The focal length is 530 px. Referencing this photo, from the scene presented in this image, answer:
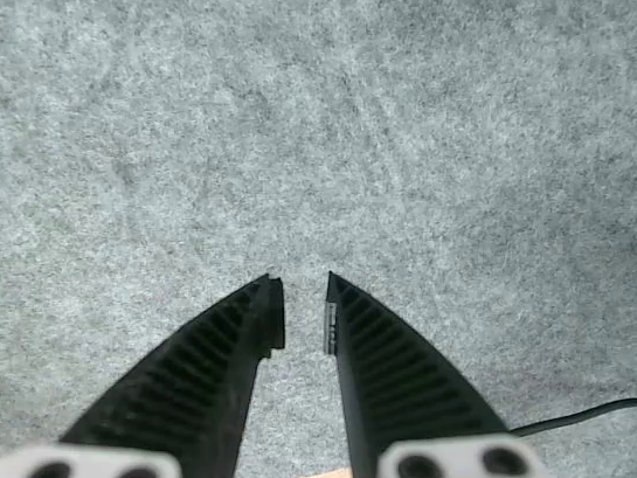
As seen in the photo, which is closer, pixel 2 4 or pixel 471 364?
pixel 2 4

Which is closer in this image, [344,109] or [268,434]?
[344,109]

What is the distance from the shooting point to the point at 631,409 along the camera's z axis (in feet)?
0.785

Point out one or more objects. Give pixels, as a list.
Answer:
- thin black cable (603, 409)

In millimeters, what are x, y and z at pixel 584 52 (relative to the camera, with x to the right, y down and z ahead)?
(86, -60, 169)

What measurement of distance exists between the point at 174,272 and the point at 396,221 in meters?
0.093

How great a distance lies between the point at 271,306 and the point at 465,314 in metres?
0.118

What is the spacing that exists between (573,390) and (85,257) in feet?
0.708

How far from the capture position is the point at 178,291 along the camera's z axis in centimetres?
22.5

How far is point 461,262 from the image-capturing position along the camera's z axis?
0.209 metres

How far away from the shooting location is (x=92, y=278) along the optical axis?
22.5 centimetres

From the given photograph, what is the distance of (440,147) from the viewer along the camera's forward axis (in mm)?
187

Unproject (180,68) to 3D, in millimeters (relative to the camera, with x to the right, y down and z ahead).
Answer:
(-47, -59, 180)

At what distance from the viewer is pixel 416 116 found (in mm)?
183

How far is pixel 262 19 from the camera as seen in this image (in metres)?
0.171

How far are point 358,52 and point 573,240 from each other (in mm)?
108

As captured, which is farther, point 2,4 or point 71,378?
point 71,378

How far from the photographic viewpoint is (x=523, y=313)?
0.219 meters
